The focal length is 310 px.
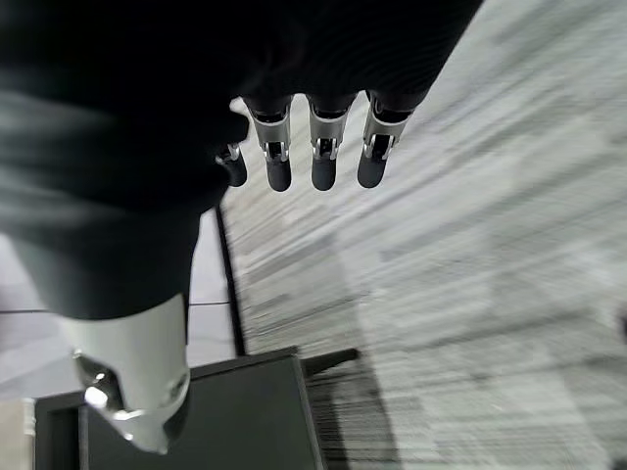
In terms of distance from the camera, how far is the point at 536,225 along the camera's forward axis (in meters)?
0.578

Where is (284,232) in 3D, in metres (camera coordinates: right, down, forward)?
(-0.040, -0.059, 1.028)

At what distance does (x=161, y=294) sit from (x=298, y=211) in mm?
939

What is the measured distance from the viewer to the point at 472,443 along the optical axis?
1.965ft

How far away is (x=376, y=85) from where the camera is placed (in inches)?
3.30

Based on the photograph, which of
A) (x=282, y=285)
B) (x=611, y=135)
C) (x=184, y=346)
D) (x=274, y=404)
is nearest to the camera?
(x=184, y=346)

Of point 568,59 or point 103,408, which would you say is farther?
point 568,59

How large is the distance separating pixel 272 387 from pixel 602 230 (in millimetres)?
603

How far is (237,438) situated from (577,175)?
2.305ft

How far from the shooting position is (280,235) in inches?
40.85

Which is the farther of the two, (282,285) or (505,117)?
(282,285)

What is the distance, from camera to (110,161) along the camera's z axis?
0.053 metres

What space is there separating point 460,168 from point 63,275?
2.510 ft

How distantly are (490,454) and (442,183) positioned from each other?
1.813ft

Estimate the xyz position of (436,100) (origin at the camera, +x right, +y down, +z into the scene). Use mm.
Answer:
(335, -359, 738)

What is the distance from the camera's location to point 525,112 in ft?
2.015

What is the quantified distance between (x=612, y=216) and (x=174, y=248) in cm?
71.1

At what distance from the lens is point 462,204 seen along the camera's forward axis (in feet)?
2.194

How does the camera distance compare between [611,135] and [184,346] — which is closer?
[184,346]

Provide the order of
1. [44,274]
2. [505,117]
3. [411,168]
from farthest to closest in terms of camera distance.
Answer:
[411,168] → [505,117] → [44,274]

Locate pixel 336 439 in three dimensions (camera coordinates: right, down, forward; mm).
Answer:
(104, 490, 799)

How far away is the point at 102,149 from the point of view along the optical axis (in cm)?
5.2

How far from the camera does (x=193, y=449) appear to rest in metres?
0.350
